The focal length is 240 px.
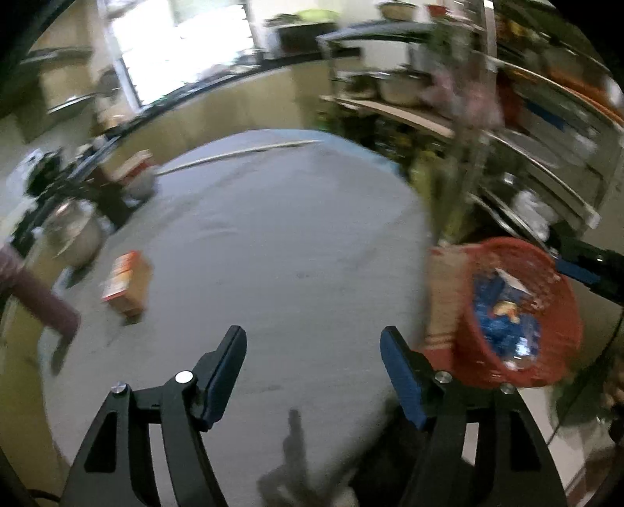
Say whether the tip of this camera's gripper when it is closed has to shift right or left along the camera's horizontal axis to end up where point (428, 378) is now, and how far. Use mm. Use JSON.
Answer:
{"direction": "right", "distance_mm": 43}

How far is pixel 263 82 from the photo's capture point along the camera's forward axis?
1149 mm

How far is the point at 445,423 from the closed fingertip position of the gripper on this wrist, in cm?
8.9

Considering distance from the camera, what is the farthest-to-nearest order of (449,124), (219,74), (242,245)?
(219,74)
(449,124)
(242,245)

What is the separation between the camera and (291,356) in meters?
0.205

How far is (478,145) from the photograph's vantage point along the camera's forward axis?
1.330 ft

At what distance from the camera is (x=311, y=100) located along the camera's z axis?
4.351 ft

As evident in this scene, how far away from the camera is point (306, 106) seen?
4.428 ft

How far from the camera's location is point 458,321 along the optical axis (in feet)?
1.164

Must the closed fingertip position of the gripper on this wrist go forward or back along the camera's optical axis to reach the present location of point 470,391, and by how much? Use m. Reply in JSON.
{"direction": "back", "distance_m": 0.068}

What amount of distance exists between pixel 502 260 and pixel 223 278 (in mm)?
437

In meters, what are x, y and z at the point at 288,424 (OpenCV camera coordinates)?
(-0.019, 0.131, 0.167)

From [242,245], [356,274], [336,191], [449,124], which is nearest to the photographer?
[356,274]

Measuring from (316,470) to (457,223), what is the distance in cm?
71.1

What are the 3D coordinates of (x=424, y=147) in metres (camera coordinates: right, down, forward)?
(0.386, -0.408, 0.674)

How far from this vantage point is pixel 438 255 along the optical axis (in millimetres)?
456

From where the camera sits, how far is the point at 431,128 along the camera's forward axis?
0.487 meters

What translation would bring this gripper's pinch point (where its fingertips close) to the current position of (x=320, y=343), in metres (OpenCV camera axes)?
(0.008, 0.034, 0.078)

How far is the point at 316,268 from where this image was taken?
260 millimetres

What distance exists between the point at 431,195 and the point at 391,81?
411 millimetres

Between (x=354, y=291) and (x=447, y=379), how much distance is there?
16.5 cm

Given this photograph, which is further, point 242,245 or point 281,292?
point 242,245

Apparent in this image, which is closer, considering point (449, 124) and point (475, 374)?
point (475, 374)

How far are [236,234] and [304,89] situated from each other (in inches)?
57.35

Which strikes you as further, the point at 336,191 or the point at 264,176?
the point at 264,176

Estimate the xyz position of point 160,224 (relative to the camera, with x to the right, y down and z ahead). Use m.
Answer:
(-0.293, -0.083, 0.394)

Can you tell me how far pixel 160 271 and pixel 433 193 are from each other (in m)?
0.762
